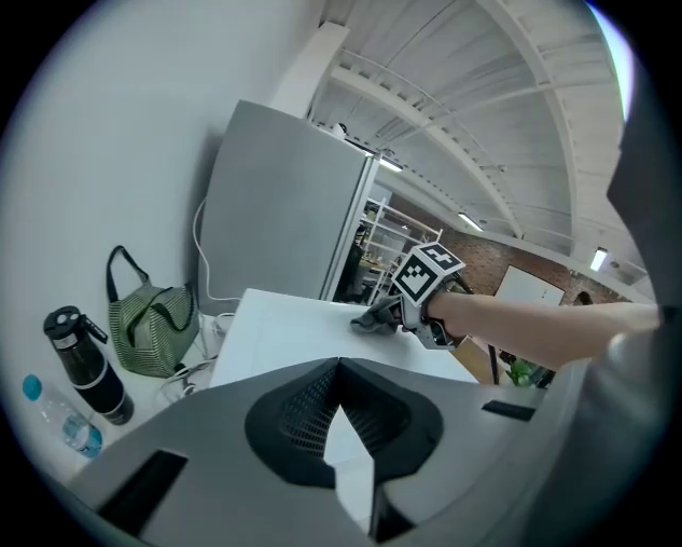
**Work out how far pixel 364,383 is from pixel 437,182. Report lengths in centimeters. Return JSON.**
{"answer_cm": 411.8}

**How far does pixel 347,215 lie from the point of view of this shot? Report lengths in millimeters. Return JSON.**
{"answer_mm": 617}

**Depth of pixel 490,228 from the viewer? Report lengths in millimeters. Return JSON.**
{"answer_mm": 3353}

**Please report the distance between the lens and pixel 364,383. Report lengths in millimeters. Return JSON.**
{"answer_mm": 75}

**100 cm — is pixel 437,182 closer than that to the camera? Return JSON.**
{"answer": false}

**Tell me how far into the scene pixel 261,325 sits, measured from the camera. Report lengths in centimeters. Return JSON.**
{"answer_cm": 22.7}

